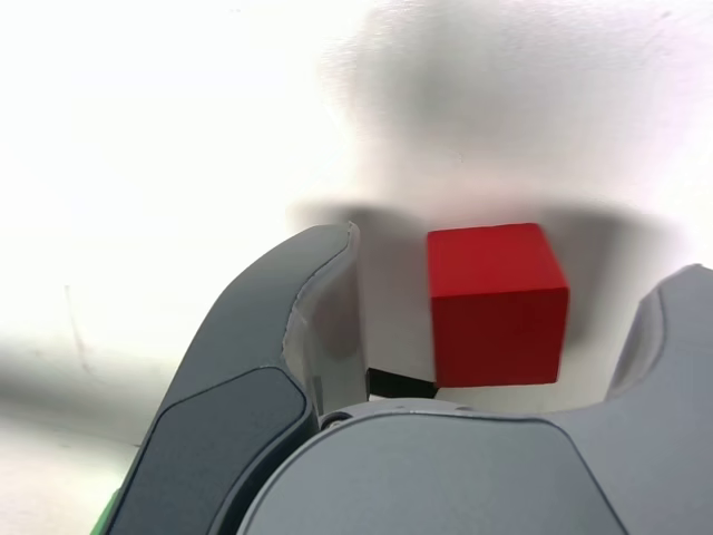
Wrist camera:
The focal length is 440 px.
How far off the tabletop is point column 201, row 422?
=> It's 101 mm up.
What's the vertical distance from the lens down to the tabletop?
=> It's 142 mm up.
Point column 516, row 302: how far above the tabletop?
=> It's 44 mm up.
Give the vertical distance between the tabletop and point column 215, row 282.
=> Its height is 0 mm.
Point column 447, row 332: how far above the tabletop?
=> It's 46 mm up.
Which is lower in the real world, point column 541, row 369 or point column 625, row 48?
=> Point column 625, row 48 is lower.
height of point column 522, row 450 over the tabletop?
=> It's 107 mm up.
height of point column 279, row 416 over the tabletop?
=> It's 100 mm up.
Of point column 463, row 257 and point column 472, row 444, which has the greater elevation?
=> It's point column 472, row 444.
